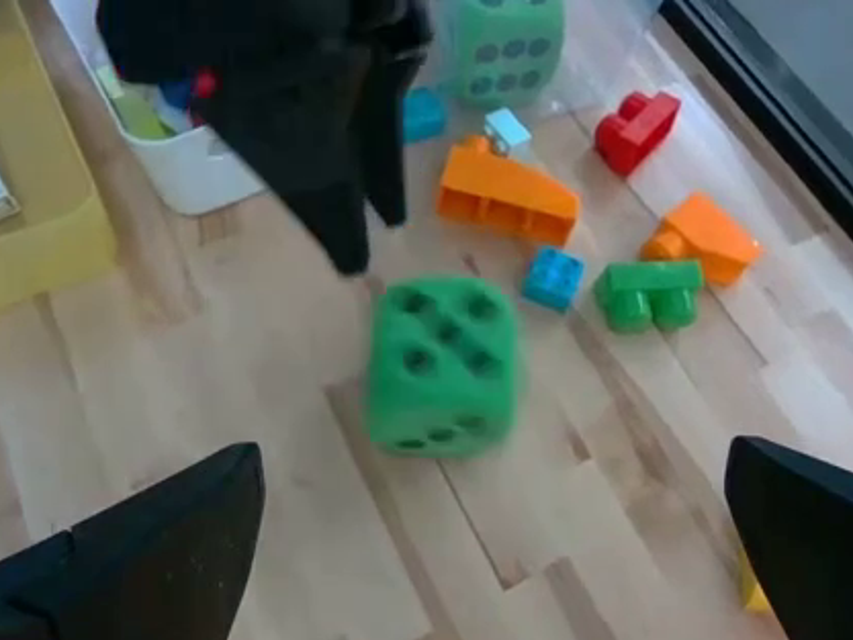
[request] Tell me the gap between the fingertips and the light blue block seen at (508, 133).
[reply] approximately 405 mm
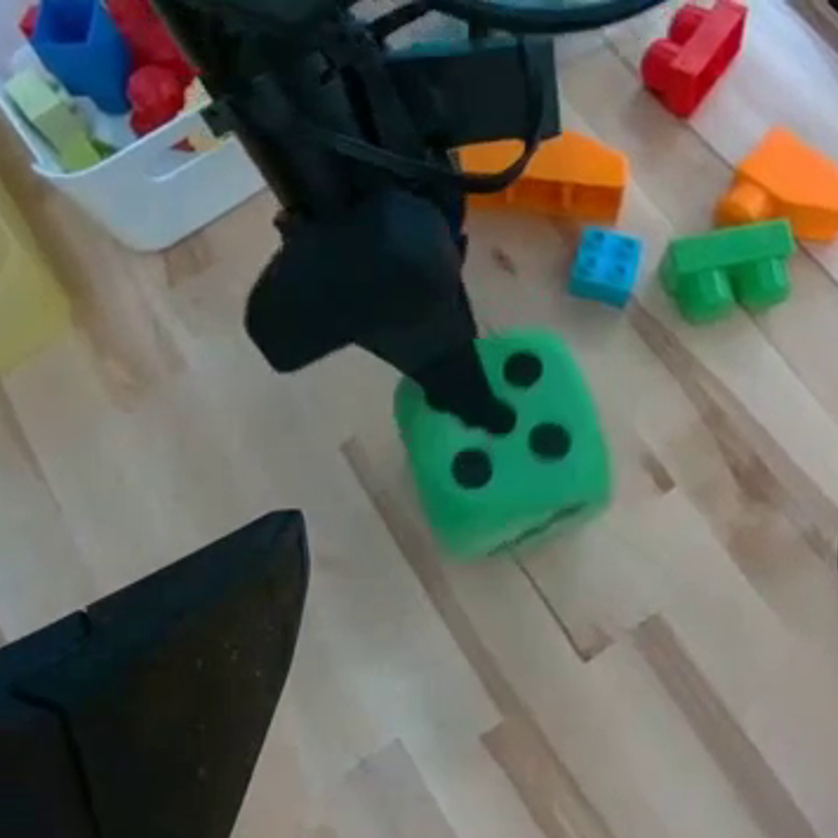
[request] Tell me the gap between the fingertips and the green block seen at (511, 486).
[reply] approximately 194 mm
